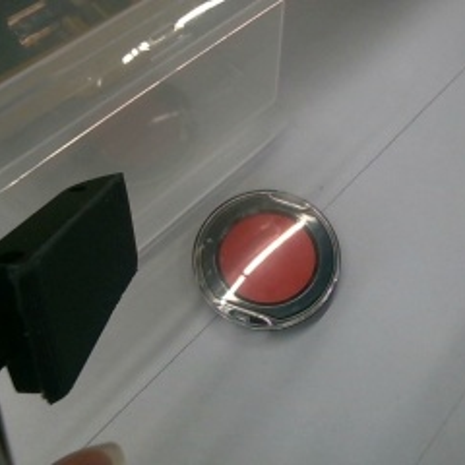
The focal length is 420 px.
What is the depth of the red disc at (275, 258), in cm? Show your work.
Physical size ≈ 4.1 cm
Edge pixels: (219, 258), (316, 258)
Apparent size = 316 - 219 = 97 px
Distance = focal length · physical size / apparent size = 420 · 4.1 / 97 = 17.8 cm
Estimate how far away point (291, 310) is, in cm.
17.0
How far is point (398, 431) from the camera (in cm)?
15.8
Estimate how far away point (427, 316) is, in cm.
17.7
